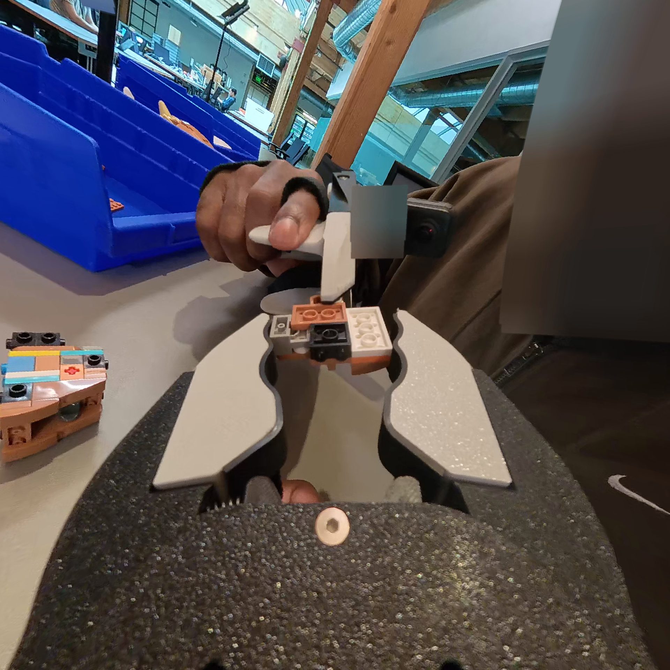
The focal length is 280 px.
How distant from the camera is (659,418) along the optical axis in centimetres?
15.9

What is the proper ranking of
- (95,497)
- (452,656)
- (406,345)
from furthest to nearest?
(406,345), (95,497), (452,656)

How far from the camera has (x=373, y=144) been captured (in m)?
4.524

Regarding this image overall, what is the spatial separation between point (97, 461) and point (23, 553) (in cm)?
3.8

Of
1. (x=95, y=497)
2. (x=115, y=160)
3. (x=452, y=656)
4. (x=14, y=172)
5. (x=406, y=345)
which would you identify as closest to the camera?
(x=452, y=656)

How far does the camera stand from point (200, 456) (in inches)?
2.59

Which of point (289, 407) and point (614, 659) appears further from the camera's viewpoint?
point (289, 407)

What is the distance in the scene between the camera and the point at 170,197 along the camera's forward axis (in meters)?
0.383

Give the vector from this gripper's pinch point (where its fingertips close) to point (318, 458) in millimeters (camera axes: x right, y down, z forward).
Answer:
(-11, 98, 57)

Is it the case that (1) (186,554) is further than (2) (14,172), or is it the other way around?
(2) (14,172)

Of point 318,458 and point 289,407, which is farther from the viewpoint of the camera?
point 289,407

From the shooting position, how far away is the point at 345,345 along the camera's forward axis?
0.106 m

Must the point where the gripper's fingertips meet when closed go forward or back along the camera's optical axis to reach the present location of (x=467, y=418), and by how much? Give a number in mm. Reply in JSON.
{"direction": "back", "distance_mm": 70}

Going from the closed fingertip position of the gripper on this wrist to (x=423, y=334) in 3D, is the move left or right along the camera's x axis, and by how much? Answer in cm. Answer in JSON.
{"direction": "right", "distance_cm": 3.4}

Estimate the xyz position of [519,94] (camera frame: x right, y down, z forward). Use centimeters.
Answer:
(185.5, -242.3, 282.7)

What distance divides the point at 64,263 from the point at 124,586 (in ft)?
0.904

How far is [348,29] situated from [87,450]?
6.254 meters

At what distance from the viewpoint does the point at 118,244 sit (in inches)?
8.49

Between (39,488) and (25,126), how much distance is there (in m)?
0.220

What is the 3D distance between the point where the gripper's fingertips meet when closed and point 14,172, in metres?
0.257

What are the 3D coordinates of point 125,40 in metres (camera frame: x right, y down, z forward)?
(-3.250, -4.563, 4.352)

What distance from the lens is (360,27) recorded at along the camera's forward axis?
4.004 m

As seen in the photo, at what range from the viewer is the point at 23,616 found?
9.4 cm

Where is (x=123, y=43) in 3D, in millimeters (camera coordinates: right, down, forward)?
(-3237, -4446, 4292)

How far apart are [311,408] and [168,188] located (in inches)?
14.14

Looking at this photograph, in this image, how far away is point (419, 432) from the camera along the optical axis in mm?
71

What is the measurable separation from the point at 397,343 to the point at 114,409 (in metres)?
0.163
